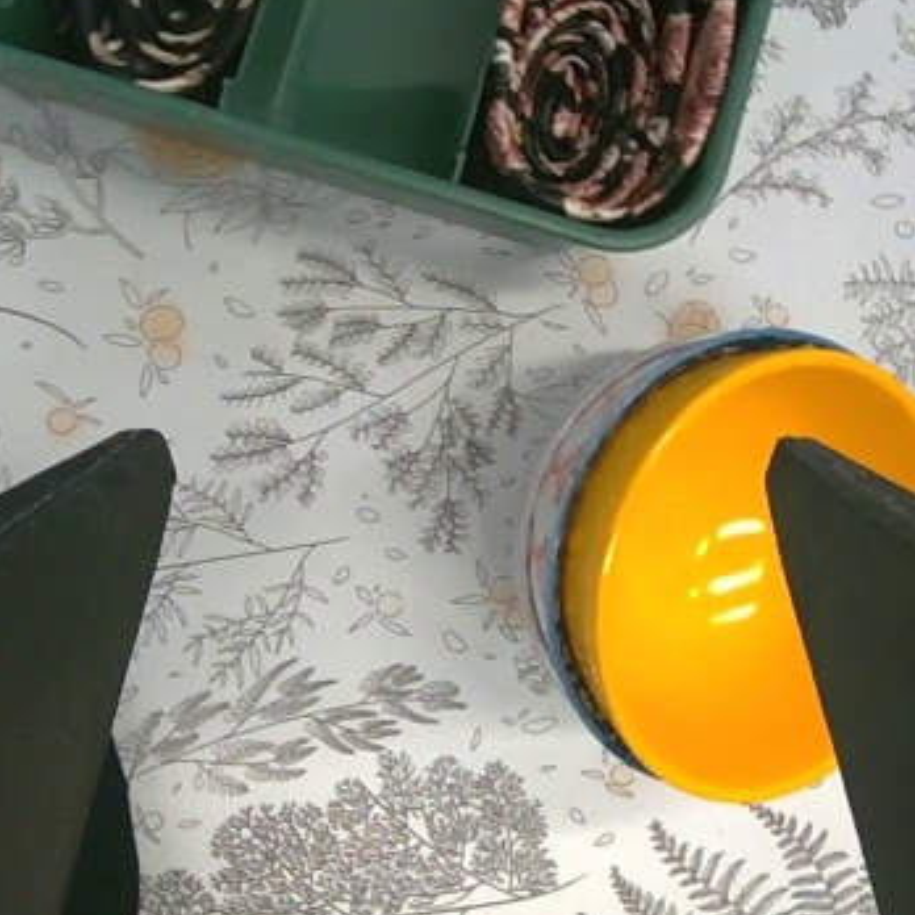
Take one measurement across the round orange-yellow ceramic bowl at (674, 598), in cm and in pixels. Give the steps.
True size: about 10.5 cm
Edges: (645, 764), (835, 353)
Size in pixels = sqrt((835 - 645)^2 + (764 - 353)^2) = 453 px
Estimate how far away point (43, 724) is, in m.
0.109
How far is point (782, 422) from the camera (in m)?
0.269
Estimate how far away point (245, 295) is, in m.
0.325
